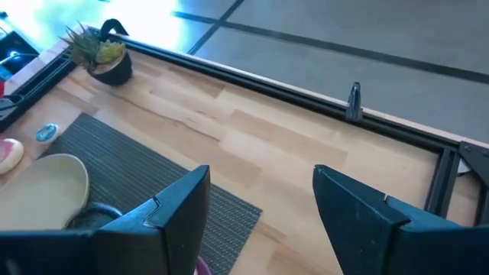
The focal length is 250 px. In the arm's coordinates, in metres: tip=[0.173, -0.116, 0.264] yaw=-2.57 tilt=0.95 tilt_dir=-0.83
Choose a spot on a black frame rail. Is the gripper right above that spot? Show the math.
Black frame rail: pixel (454, 151)
Going straight down, the gripper lands at: (300, 260)
Offset right in the image: about 0.234 m
Offset up in the image: about 0.133 m
Image right, in the arm's axes = (cos(yaw), sin(yaw)) = (cos(-2.57), sin(-2.57)) = (-0.841, -0.541)
Image up, in the arm's axes = (-sin(yaw), cos(yaw)) = (0.541, -0.841)
Move = offset right * image right + offset up * image up = 0.234 * (-0.841, -0.541) + 0.133 * (0.541, -0.841) = (-0.125, -0.238) m
Target = tip + move = (0.173, -0.116) + (-0.125, -0.238) = (0.048, -0.354) m
Distance to move = sqrt((-0.125)^2 + (-0.238)^2) = 0.269 m
Lined up (within 0.02 m)? 0.269 >= 0.02, so no
